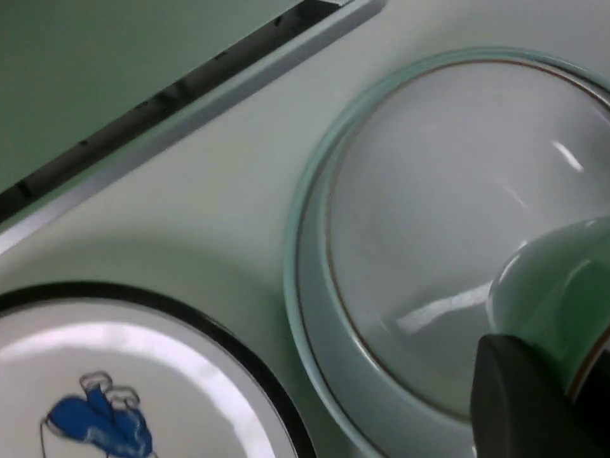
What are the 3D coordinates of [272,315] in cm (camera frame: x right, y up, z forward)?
(-1.4, -3.7, 24.4)

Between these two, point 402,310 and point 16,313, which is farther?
point 402,310

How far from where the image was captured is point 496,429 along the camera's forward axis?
102 mm

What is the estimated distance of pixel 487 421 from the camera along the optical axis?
0.109m

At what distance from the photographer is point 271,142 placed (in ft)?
0.822

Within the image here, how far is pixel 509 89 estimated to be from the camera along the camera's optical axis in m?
0.246

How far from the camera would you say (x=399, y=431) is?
0.231 meters

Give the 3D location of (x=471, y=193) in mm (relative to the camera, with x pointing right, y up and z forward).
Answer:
(73, 15, 250)

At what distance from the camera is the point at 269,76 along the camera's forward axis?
252 millimetres

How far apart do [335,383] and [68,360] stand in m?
0.106

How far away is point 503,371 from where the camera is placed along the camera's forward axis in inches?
3.98

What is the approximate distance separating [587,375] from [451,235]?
151 millimetres

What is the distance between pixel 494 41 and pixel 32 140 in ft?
0.677

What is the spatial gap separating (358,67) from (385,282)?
9.6 centimetres

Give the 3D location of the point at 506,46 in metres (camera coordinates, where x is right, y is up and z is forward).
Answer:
(0.092, 0.084, 0.263)

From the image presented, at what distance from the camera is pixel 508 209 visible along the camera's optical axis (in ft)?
0.822

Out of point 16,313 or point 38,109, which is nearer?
point 16,313

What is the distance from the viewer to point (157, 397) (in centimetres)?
23.0

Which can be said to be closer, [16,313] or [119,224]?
[16,313]

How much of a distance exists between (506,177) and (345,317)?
0.095 m
